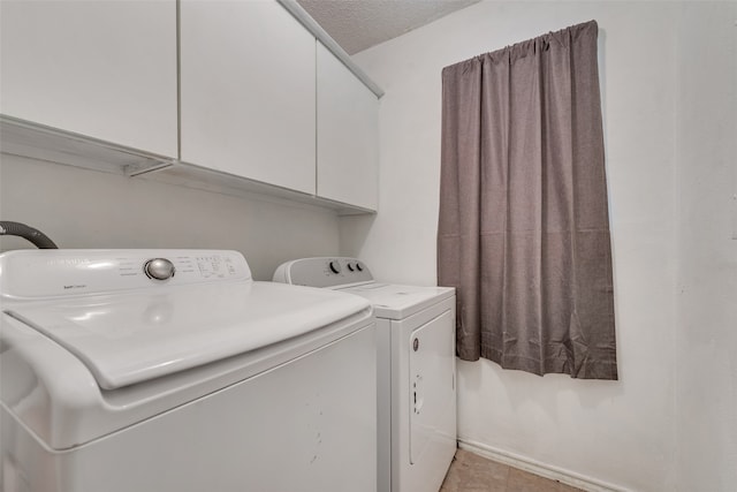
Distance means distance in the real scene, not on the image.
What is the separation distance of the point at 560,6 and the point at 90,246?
231 centimetres

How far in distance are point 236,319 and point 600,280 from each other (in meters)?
1.54

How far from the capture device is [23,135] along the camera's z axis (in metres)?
0.72

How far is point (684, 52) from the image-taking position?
44.9 inches

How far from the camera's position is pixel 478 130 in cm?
156

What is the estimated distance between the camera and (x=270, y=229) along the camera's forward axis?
1566mm

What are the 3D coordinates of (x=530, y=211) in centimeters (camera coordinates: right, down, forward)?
(83, -18, 144)

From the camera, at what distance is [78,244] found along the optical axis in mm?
916

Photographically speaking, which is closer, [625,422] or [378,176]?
[625,422]

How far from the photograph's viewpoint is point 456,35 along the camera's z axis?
1.70 meters

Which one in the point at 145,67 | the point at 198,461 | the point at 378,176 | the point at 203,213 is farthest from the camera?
the point at 378,176

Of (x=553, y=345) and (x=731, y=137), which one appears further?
(x=553, y=345)

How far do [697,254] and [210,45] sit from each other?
1869 mm

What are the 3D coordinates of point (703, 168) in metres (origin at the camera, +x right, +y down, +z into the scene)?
(1.19, -0.27, 1.00)

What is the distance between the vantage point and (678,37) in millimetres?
1193

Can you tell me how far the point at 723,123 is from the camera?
2.86ft

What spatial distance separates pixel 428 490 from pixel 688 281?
4.41ft

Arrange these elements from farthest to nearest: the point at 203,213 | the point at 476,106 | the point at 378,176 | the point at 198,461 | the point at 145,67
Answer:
1. the point at 378,176
2. the point at 476,106
3. the point at 203,213
4. the point at 145,67
5. the point at 198,461

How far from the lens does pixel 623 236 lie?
1310 mm

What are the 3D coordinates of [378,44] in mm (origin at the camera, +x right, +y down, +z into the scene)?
(69, -1415, 1974)

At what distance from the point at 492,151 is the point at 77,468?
174 cm

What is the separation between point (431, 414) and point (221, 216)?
4.30 ft

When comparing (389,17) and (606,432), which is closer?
(606,432)
